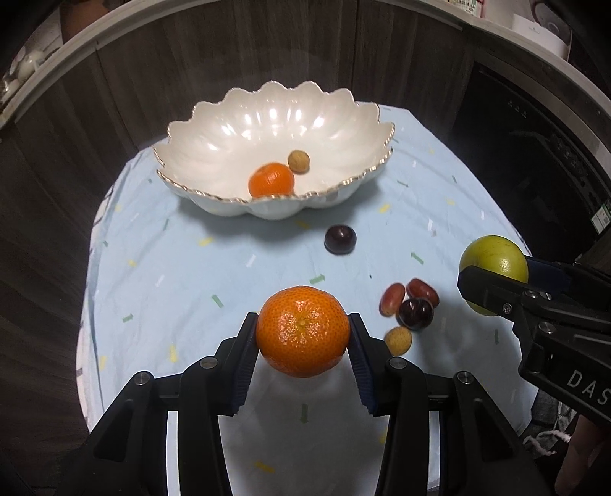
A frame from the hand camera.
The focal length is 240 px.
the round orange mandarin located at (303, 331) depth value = 9.5 cm
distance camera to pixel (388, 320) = 18.3 cm
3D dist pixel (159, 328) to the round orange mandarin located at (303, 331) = 15.5 cm
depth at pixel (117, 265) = 20.7 cm
